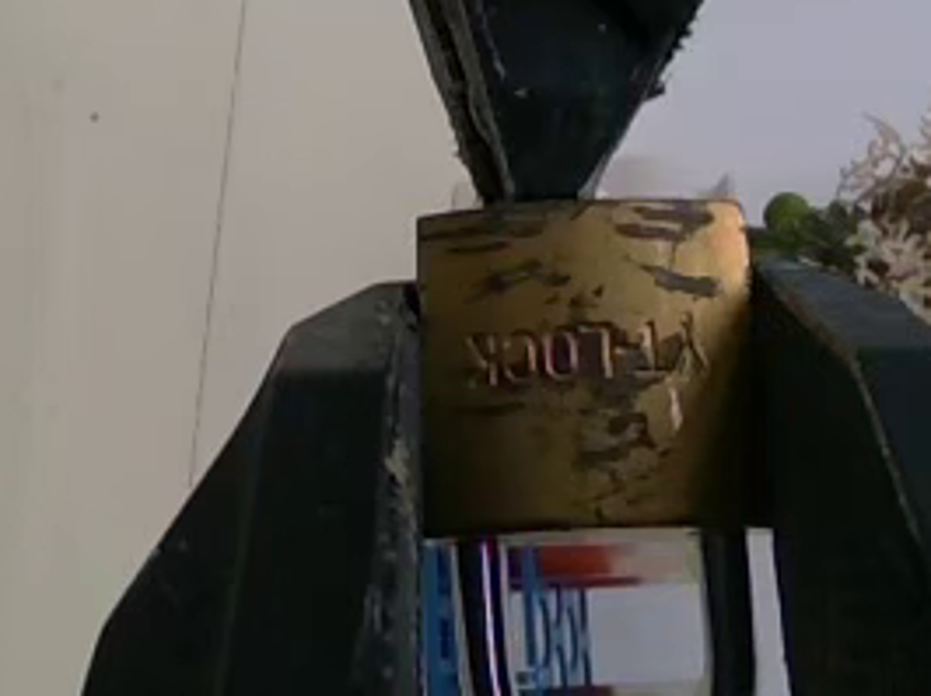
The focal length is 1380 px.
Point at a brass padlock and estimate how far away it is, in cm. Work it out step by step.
Position in the image: (579, 323)
Opposite edges: (583, 205), (589, 527)
Apparent span = sqrt((589 - 583)^2 + (527 - 205)^2) = 322 px
Actual span ≈ 2.2 cm
Depth = focal length * actual span / apparent span = 1380 * 2.2 / 322 = 9.4 cm
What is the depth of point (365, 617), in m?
0.07
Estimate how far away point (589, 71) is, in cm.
10.3
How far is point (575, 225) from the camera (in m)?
0.10
